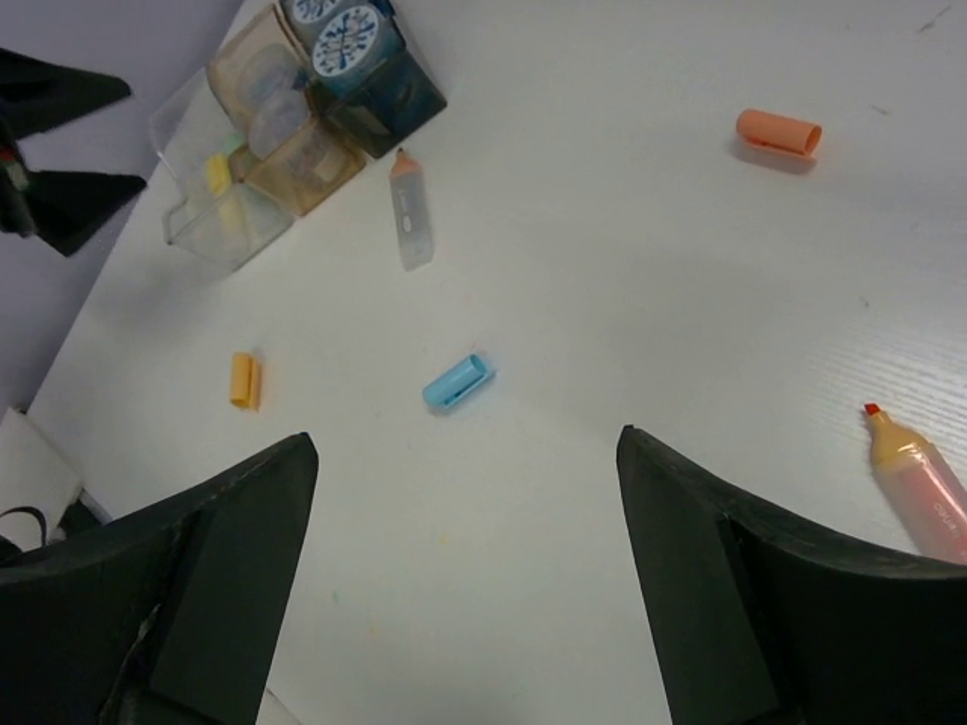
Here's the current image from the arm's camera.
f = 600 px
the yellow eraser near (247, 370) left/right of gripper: Left.
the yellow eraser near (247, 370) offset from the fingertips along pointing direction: 21.0cm.
